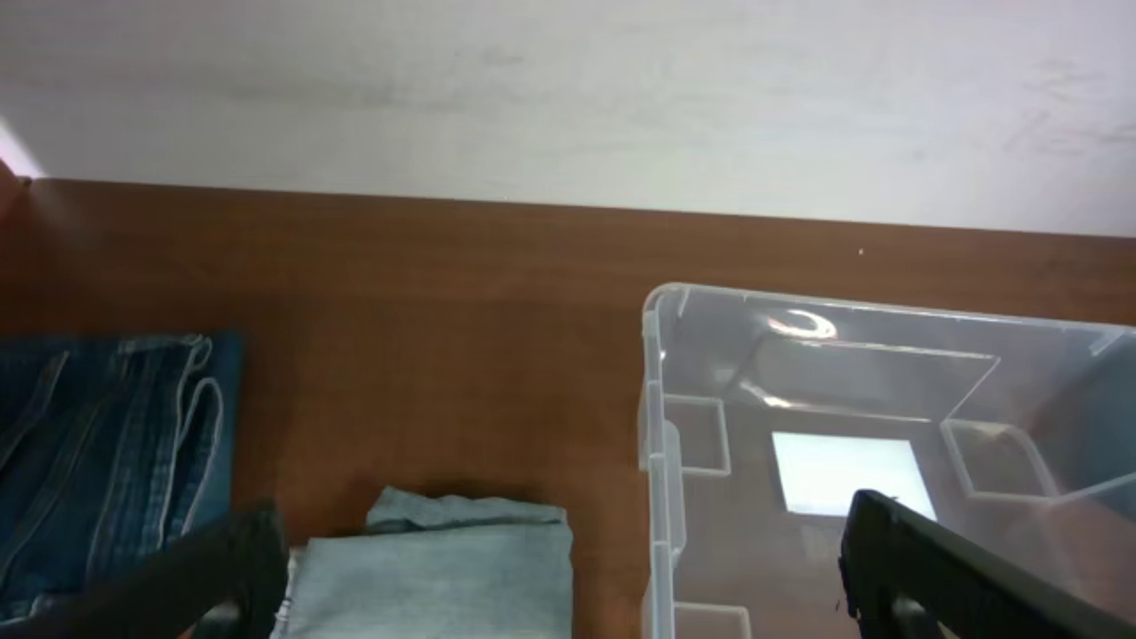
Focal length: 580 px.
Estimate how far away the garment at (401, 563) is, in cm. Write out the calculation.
Real size ≈ 17.2 cm
Opposite edges: (300, 563), (568, 563)
Size in pixels = 568 − 300 = 268 px
Depth = focal length × real size ÷ size in pixels = 580 × 17.2 ÷ 268 = 37.2 cm
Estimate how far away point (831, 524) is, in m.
0.455
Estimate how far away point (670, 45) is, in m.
0.529
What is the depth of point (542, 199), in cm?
67.1
